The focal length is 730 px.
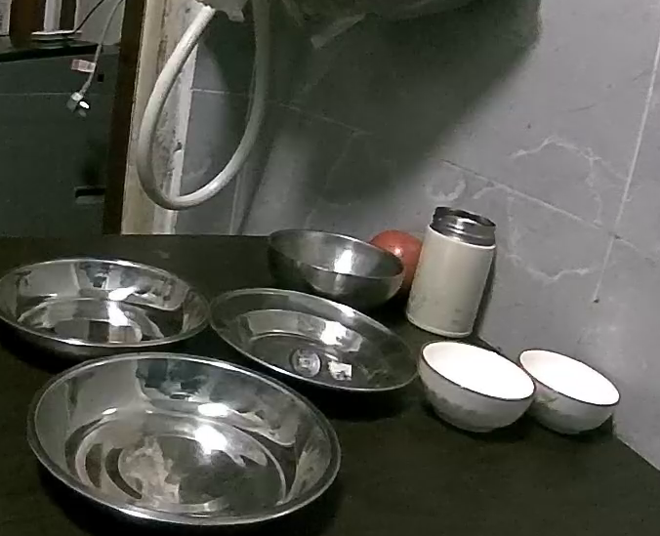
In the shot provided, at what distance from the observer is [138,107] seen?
1.031m

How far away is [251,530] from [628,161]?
425 mm

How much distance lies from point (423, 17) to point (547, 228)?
27.4cm

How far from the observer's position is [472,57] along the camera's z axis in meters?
0.703

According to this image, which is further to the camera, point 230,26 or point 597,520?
point 230,26

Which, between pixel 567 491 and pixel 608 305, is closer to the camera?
pixel 567 491

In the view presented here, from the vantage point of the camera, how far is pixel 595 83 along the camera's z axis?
587 mm

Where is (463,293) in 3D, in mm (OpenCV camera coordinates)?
(123, 20, 666)

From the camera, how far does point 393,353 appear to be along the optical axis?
0.563 metres

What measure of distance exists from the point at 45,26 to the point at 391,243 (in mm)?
1713

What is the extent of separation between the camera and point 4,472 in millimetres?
345

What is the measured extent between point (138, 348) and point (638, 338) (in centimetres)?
38.9

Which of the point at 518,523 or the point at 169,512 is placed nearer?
the point at 169,512

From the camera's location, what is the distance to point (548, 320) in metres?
0.635

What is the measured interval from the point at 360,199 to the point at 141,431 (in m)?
0.512

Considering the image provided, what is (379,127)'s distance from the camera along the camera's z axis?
2.711 feet

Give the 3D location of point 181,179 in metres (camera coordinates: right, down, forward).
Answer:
(-0.213, -0.134, 1.056)

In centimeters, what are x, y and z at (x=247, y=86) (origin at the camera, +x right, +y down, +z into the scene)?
(-10.8, -25.9, 101.1)

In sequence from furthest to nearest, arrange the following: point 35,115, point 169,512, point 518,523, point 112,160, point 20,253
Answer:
point 35,115 > point 112,160 > point 20,253 > point 518,523 > point 169,512

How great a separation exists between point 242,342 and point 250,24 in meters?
0.568

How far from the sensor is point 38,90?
3.953 ft

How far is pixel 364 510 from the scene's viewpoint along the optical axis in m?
0.390

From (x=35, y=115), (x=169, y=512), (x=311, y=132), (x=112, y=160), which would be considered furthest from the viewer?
(x=35, y=115)
